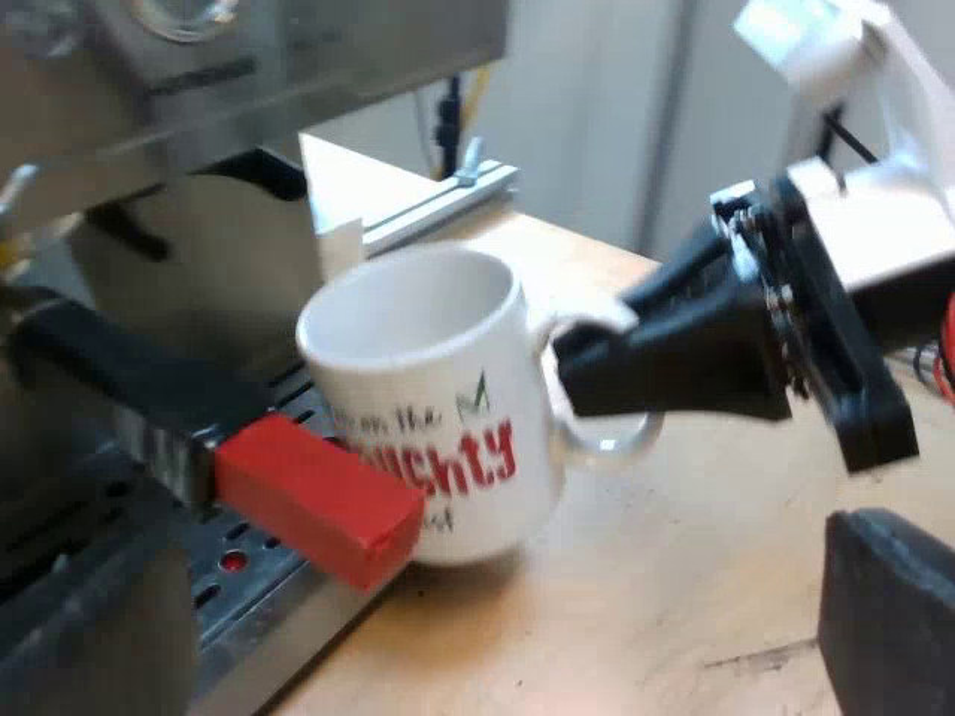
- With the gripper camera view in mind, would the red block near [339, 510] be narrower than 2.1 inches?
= Yes.
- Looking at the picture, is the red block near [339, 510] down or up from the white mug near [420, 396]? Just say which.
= down
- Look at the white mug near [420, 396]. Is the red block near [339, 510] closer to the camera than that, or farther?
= closer
